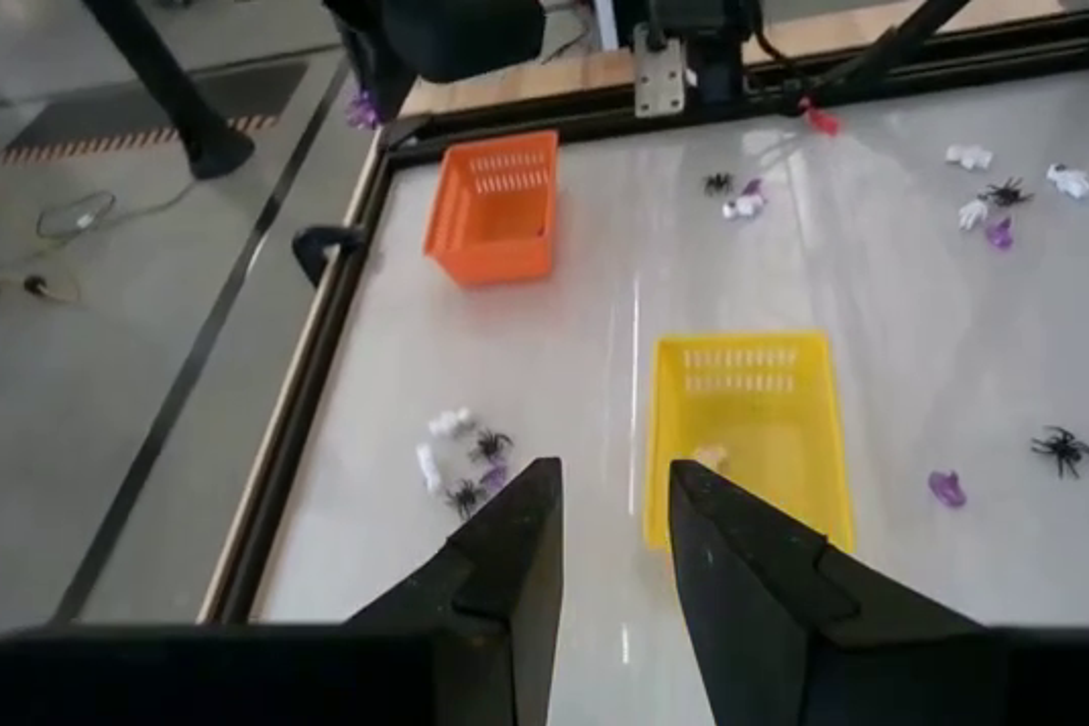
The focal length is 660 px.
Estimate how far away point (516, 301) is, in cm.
58.6
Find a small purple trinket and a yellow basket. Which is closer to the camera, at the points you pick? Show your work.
Small purple trinket: at (943, 480), depth: about 41.2 cm
Yellow basket: at (743, 395), depth: about 47.3 cm
Depths: 41.2 < 47.3
Answer: small purple trinket
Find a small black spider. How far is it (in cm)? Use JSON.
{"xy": [491, 446], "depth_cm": 49.8}
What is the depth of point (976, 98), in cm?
61.4
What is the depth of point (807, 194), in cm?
58.8
